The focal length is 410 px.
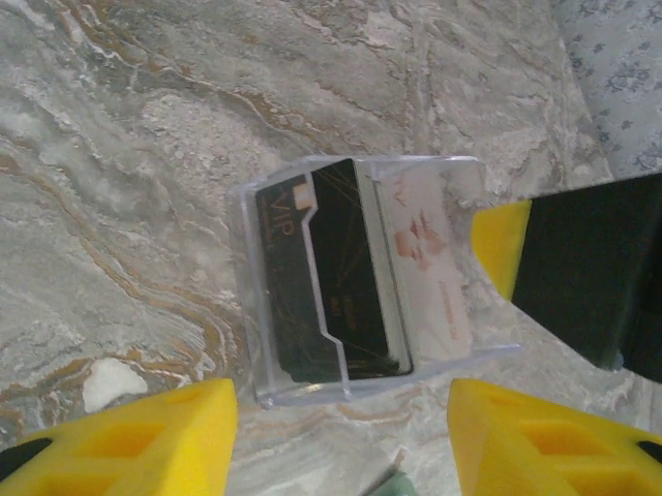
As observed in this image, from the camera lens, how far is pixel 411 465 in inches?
8.84

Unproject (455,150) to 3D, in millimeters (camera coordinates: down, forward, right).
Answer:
(-78, 320, 95)

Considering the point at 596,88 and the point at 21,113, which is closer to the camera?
the point at 21,113

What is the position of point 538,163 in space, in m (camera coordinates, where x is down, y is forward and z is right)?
(-0.084, 0.397, 0.199)

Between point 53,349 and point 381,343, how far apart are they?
0.121m

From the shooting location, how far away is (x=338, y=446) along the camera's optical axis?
20.2 cm

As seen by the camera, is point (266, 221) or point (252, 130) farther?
point (252, 130)

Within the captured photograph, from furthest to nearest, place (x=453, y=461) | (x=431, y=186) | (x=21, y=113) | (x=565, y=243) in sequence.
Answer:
(x=453, y=461) → (x=431, y=186) → (x=21, y=113) → (x=565, y=243)

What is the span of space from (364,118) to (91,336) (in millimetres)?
200

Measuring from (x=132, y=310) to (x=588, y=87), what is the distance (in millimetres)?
647

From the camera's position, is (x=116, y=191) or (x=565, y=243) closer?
(x=565, y=243)

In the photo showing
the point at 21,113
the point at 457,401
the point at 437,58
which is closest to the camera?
the point at 457,401

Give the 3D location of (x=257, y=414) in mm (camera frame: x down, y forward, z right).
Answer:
(75, 182, -36)

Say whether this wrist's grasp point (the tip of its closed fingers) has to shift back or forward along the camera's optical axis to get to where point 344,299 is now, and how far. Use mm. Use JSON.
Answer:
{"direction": "forward", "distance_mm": 75}

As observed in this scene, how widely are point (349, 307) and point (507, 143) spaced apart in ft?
0.924

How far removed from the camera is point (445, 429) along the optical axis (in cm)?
24.5

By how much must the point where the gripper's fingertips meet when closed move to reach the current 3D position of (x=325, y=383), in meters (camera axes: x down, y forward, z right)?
(0.021, 0.076, -0.006)

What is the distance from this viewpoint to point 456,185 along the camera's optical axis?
309 mm

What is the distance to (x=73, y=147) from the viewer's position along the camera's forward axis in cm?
16.4

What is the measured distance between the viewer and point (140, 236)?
17.1 cm

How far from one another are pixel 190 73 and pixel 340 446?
7.94 inches

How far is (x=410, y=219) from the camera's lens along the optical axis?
0.191 metres

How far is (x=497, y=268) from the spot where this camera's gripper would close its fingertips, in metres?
0.079

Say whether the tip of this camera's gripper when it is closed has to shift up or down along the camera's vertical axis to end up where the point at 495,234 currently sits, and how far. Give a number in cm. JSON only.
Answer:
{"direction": "up", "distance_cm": 4.0}

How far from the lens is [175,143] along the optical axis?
0.189 metres

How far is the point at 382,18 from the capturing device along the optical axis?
0.306 meters

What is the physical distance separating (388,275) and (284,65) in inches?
5.82
